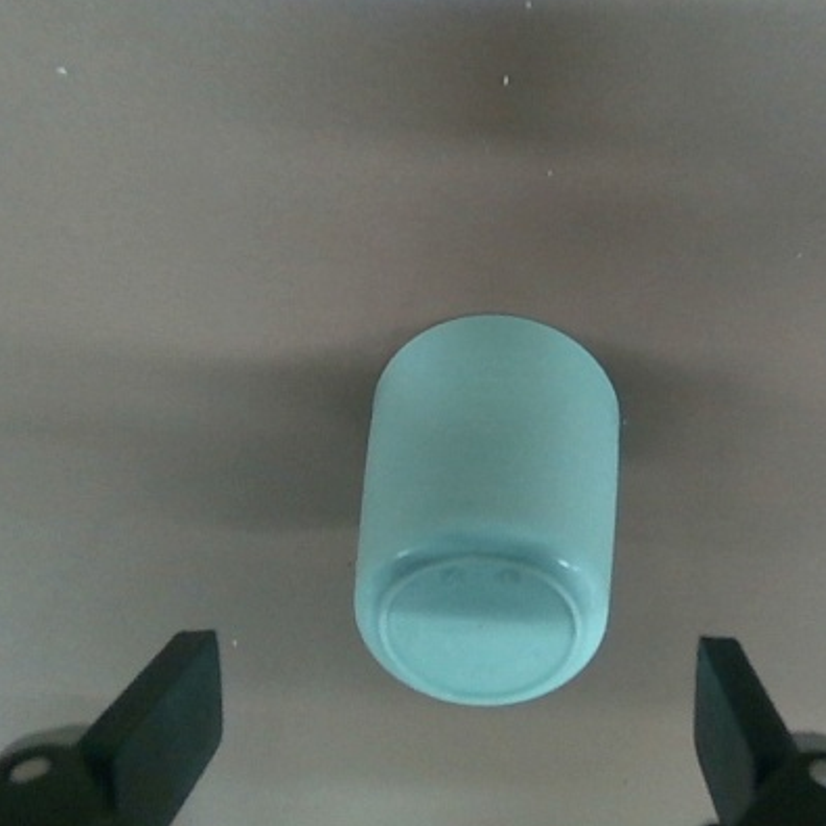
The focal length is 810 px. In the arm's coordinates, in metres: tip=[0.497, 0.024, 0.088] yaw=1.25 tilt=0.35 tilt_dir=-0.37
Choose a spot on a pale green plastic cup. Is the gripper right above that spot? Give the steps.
Pale green plastic cup: at (488, 505)
Going straight down, the gripper lands at: (470, 605)
Error right in the image ≈ 0.005 m
Error up in the image ≈ 0.021 m
Image right, in the arm's axes = (cos(yaw), sin(yaw)) = (cos(1.25), sin(1.25)) = (0.315, 0.949)
Image up, in the arm's axes = (-sin(yaw), cos(yaw)) = (-0.949, 0.315)
Move = error right × image right + error up × image up = 0.005 × (0.315, 0.949) + 0.021 × (-0.949, 0.315) = (-0.018, 0.011) m
Goal = tip + move = (0.497, 0.024) + (-0.018, 0.011) = (0.479, 0.035) m
Distance to move = √((-0.018)² + 0.011²) = 0.021 m
Lined up (within 0.02 m)? 0.021 ≥ 0.02, so no
